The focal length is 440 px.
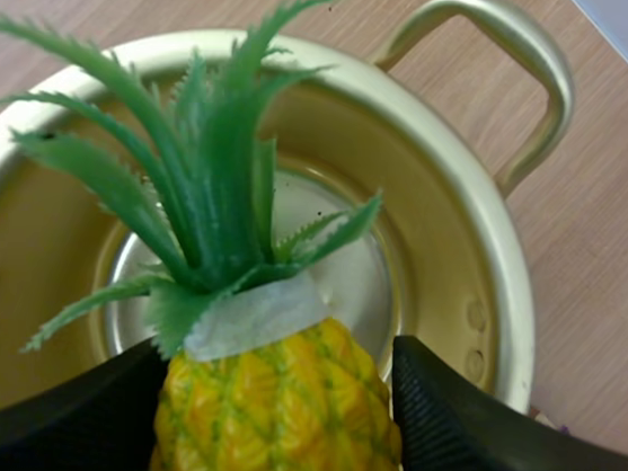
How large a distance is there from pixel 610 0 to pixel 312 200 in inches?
6.70

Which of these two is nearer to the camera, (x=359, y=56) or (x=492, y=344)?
(x=492, y=344)

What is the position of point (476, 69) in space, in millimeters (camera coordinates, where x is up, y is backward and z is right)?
(77, -197, 75)

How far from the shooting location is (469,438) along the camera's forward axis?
0.066 m

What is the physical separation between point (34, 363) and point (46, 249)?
41 mm

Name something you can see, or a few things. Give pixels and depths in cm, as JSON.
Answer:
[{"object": "pot", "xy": [485, 241], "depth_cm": 11.3}, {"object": "pineapple", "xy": [279, 410], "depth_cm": 8.4}]

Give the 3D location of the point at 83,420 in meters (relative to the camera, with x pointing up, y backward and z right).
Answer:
(-0.034, -0.081, -0.042)

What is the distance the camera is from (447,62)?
19.6cm

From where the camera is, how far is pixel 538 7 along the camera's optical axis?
0.654 feet

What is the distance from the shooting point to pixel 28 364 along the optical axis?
150 millimetres

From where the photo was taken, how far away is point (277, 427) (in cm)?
8.2

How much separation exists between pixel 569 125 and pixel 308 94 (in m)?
0.145

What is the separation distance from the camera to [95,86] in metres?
0.115

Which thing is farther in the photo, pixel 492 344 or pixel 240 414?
pixel 492 344

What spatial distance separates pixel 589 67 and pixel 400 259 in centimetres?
13.3

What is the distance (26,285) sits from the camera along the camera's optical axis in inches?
5.60

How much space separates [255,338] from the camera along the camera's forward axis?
9.3 centimetres

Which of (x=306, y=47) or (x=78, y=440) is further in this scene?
(x=306, y=47)
